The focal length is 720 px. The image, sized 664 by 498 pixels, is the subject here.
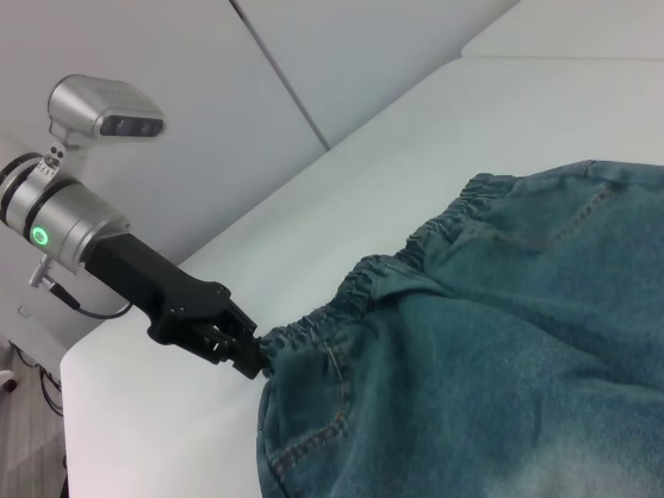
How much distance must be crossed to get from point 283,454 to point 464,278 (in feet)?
0.60

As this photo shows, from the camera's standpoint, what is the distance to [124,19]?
34.13 inches

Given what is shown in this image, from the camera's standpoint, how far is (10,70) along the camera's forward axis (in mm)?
845

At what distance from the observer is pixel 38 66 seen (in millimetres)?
853

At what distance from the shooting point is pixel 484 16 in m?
1.03

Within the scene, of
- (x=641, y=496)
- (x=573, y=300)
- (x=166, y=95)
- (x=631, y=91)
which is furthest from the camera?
(x=166, y=95)

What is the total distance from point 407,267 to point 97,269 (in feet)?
0.77

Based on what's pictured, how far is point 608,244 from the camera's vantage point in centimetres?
48.2

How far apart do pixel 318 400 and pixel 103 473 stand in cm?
24.7

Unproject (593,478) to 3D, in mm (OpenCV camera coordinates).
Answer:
(120, 106, 330)

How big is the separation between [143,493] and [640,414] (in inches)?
15.78

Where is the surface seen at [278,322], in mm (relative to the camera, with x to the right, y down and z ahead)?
(-51, 69, 681)

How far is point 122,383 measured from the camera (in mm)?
775

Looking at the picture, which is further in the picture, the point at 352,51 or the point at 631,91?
the point at 352,51

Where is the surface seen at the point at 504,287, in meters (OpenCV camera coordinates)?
(0.122, 0.027, 0.506)

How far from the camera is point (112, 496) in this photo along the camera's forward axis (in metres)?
0.60

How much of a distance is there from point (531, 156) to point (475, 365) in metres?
0.29

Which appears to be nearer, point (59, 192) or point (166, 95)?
point (59, 192)

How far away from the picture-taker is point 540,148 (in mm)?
663

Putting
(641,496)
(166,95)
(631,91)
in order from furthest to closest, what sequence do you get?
(166,95)
(631,91)
(641,496)

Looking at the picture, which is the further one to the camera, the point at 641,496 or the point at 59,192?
the point at 59,192

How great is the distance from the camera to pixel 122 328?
2.965ft

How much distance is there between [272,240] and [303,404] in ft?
1.19
